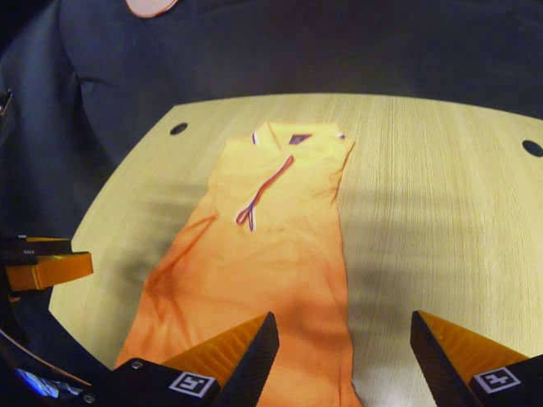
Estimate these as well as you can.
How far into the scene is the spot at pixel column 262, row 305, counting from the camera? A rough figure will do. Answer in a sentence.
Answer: From where the picture was taken, the spot at pixel column 262, row 305 is about 29 centimeters away.
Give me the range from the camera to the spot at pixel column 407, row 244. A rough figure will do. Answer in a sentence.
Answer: Seen from the camera, the spot at pixel column 407, row 244 lies at a depth of 29 centimeters.
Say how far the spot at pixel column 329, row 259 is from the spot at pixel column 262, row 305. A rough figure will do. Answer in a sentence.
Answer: The spot at pixel column 329, row 259 and the spot at pixel column 262, row 305 are 10 centimeters apart.
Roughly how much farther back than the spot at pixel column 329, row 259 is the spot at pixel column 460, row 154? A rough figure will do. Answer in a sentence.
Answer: Relative to the camera, the spot at pixel column 460, row 154 is deeper than the spot at pixel column 329, row 259 by 6 centimeters.
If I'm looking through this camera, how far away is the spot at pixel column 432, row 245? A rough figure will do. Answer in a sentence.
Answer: Relative to the camera, the spot at pixel column 432, row 245 sits at a depth of 28 centimeters.
